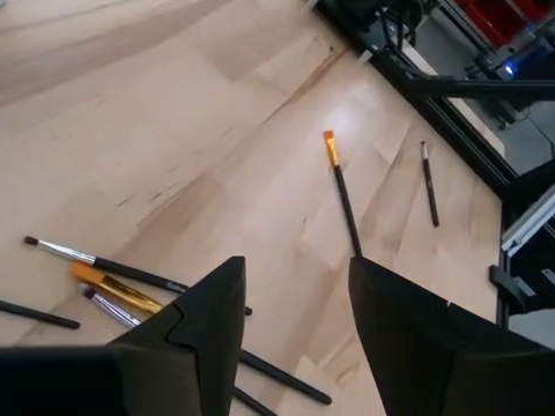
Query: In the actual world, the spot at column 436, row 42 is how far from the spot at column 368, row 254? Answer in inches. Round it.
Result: About 160 inches.
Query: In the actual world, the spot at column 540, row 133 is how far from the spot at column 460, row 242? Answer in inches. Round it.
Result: About 173 inches.
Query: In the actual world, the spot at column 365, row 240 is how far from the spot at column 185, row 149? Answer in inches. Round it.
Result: About 7 inches.
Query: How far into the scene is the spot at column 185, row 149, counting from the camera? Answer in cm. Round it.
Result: About 29 centimeters.
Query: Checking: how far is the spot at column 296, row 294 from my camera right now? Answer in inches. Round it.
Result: About 11 inches.
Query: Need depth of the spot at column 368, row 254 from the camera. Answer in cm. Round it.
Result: About 35 centimeters.
